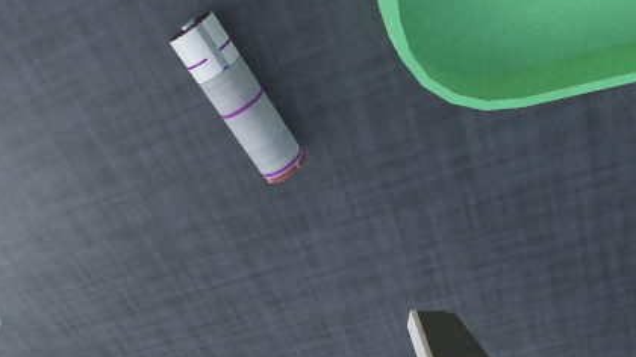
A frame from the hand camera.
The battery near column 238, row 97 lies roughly 10.4 centimetres from the fingertips.
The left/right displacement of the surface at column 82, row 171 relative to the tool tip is 6.6 centimetres left.
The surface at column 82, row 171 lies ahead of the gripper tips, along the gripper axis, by 12.6 centimetres.
